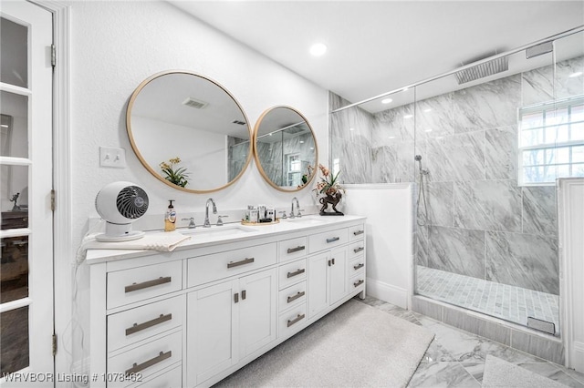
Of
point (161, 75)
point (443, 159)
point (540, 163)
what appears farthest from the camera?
point (443, 159)

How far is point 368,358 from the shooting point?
4.91 ft

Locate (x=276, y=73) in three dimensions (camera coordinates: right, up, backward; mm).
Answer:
(-162, 1298, -2363)

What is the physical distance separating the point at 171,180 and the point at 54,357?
1.14 metres

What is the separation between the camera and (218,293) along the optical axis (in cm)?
119

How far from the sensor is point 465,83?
2.65 metres

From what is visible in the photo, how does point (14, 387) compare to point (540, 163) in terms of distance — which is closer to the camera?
point (14, 387)

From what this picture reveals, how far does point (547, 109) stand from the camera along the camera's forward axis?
6.23 ft

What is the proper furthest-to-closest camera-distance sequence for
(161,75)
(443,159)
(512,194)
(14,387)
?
1. (443,159)
2. (512,194)
3. (161,75)
4. (14,387)

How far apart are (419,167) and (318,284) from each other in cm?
214

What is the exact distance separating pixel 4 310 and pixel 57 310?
0.63 ft

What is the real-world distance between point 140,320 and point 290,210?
65.1 inches

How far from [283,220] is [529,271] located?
8.61 feet

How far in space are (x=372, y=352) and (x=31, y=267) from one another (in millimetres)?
2086

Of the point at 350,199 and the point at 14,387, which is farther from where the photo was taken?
the point at 350,199

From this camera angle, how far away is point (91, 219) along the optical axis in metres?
1.27

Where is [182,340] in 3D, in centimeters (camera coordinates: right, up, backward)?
(-53, -71, -107)

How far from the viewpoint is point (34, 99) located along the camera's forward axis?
45.4 inches

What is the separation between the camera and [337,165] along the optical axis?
2.98m

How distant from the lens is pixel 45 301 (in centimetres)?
116

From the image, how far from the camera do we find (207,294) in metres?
1.15

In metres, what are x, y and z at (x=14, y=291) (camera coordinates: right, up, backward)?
(-1.38, -0.48, -1.09)

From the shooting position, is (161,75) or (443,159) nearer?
(161,75)
